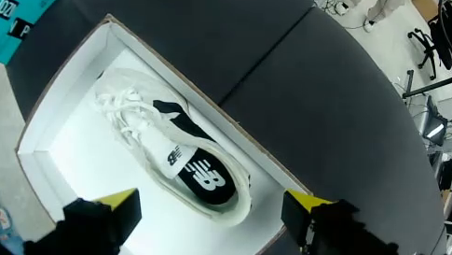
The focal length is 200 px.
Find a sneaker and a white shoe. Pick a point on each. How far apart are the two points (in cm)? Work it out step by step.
Sneaker: at (145, 113), depth ≈ 23.2 cm
White shoe: at (340, 7), depth ≈ 112.2 cm
Gap across the image ≈ 149.0 cm
Depth gap = 112.2 - 23.2 = 89.0 cm
Straight-line distance = √(gap across the image² + depth gap²) = √(149.0² + 89.0²) = 173.6 cm
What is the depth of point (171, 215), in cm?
29.7
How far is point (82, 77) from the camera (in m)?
0.28
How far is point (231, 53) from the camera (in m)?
0.33
